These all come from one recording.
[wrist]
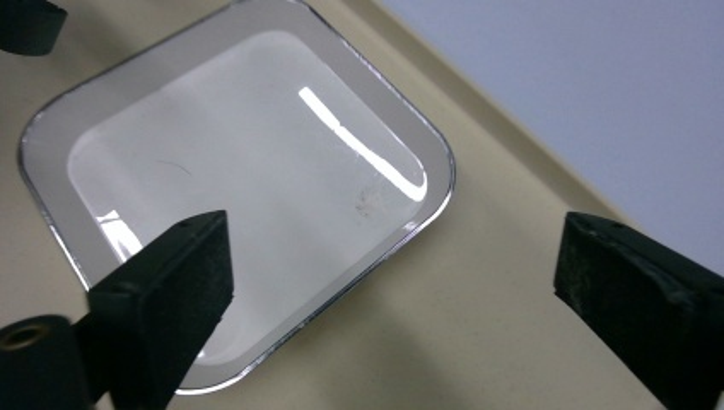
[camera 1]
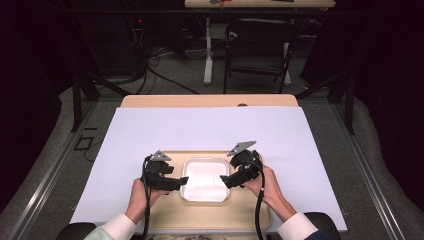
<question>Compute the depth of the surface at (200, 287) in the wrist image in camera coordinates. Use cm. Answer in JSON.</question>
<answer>{"value_cm": 7.8}</answer>
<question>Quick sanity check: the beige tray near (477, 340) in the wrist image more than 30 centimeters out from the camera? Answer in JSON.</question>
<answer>{"value": false}</answer>
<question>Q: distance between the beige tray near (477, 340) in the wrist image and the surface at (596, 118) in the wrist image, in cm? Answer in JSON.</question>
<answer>{"value_cm": 13.3}</answer>
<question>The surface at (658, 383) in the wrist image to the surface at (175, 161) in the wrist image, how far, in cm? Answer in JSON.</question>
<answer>{"value_cm": 18.7}</answer>
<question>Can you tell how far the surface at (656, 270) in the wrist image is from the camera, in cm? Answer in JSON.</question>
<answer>{"value_cm": 6.6}</answer>
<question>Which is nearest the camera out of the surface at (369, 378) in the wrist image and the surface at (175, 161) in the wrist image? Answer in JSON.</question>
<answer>{"value": "surface at (369, 378) in the wrist image"}</answer>
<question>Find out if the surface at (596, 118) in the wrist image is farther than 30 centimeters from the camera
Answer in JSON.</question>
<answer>{"value": false}</answer>
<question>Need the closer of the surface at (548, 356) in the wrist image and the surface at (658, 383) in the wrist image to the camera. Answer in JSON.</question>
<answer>{"value": "surface at (658, 383) in the wrist image"}</answer>
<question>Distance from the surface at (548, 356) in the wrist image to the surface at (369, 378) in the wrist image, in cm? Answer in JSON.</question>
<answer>{"value_cm": 7.4}</answer>
